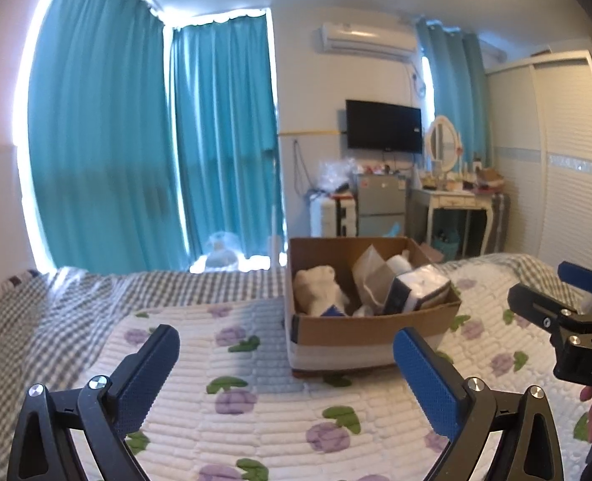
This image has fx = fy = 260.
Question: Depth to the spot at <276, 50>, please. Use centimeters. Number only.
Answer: 177.4

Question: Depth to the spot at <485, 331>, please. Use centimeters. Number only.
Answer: 32.2

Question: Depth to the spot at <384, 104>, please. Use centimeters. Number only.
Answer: 187.5

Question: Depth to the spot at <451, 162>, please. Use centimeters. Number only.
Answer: 200.6

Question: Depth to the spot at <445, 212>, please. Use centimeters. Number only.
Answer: 210.7

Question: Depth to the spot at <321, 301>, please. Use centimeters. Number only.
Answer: 36.7

